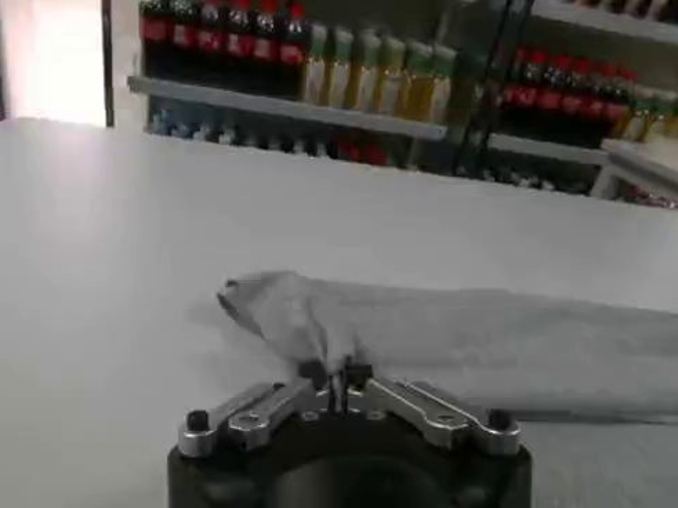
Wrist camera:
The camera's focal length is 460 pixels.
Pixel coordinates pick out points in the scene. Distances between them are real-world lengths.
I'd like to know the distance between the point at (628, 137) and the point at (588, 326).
Close to 142.1 centimeters.
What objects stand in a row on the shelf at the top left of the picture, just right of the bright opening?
Dark bottles with red caps
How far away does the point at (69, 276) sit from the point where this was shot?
26.2 centimeters.
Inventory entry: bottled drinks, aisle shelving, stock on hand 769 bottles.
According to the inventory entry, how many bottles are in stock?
769 bottles
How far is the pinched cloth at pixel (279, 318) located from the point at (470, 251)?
About 23.1 centimeters, straight-line.
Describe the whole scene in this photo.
A robotic gripper holds a piece of grey cloth over a plain white surface. Behind it, shelves are lined with rows of bottles, some dark with red caps and others yellowish with pale green caps. The setting looks like a shop or a stocked display area.
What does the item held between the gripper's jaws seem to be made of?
Grey fabric
